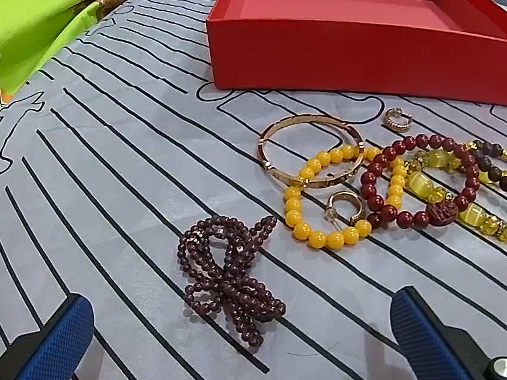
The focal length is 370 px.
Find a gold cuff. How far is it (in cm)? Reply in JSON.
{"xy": [350, 129], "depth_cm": 19.6}
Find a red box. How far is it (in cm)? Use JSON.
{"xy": [297, 21], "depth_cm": 19.3}
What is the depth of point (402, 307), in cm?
10.3
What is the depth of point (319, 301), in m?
0.14
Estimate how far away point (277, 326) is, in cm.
12.9
